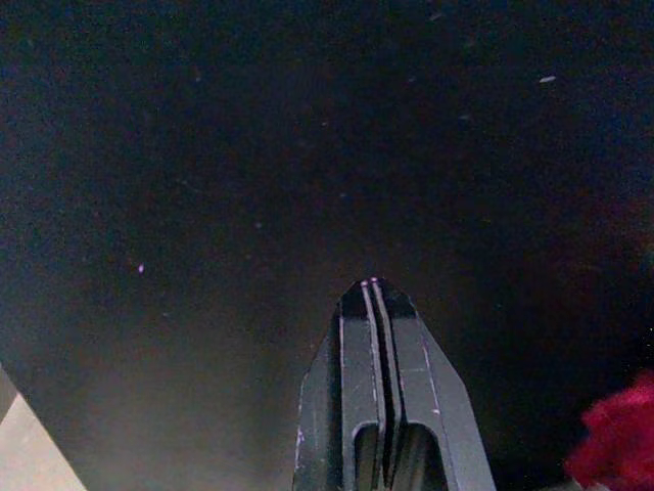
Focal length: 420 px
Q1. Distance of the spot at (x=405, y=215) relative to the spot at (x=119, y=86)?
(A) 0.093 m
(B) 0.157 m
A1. (B)

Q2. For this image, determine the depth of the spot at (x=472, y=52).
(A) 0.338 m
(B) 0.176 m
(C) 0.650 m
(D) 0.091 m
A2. (B)

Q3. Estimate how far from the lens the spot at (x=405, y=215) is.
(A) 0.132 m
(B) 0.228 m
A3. (B)

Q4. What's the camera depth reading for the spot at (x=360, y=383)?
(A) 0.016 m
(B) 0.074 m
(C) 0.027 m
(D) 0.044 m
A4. (B)

